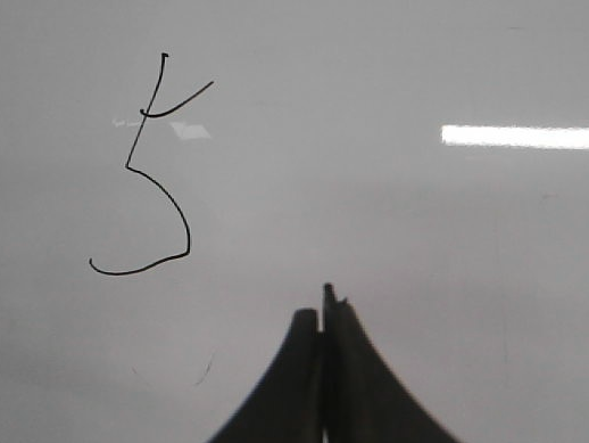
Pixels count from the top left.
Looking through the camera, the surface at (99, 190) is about 42.9 cm away.
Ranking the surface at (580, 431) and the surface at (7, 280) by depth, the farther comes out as the surface at (7, 280).
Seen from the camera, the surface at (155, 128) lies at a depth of 40.9 cm.
